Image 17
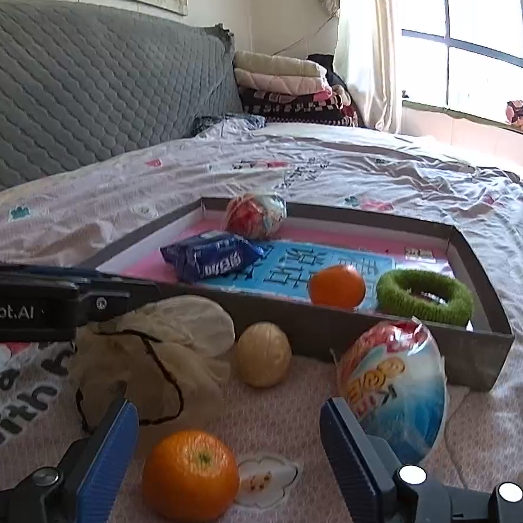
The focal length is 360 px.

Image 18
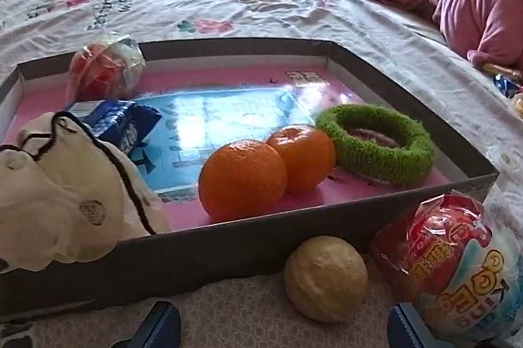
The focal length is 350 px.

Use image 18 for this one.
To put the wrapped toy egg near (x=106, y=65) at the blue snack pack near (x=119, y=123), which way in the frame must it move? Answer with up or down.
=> Down.
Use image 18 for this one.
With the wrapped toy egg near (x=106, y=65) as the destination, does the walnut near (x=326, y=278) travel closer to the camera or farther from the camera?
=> Farther.
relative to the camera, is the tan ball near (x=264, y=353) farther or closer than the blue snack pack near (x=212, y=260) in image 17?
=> Closer.
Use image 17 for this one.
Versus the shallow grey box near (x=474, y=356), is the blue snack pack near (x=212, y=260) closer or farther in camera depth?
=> Farther.
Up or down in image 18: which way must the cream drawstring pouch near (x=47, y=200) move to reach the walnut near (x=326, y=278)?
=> Down.
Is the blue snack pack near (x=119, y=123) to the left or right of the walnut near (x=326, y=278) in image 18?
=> Left.
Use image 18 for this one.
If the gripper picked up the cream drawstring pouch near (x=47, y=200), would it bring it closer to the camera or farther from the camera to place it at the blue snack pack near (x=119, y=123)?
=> Farther.
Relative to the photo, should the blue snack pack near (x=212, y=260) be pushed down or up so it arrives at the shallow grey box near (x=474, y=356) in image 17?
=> Down.
